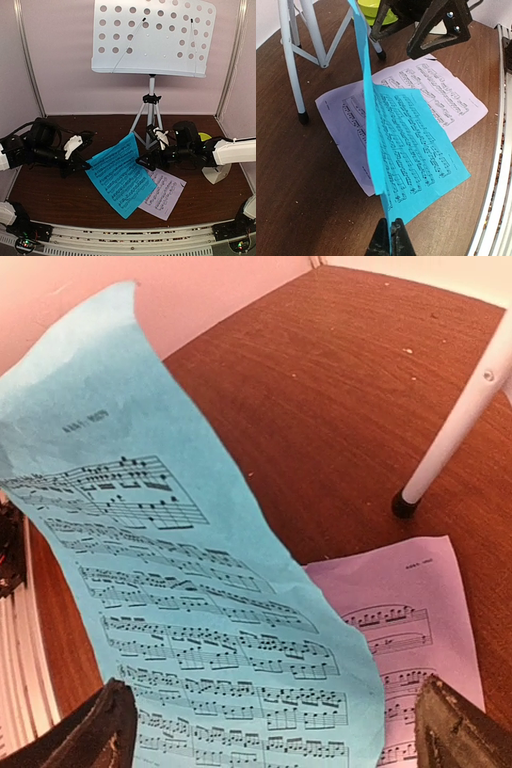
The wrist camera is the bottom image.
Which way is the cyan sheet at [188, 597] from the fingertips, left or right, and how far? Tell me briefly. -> For the cyan sheet at [188, 597]: 4.8 cm to the left.
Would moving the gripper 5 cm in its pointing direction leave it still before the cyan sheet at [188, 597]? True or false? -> True
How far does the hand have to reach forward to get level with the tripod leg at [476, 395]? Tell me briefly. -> Around 8.1 cm to go.
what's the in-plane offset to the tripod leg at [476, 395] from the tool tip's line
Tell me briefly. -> Just 8.9 cm to the right and 7.9 cm up.
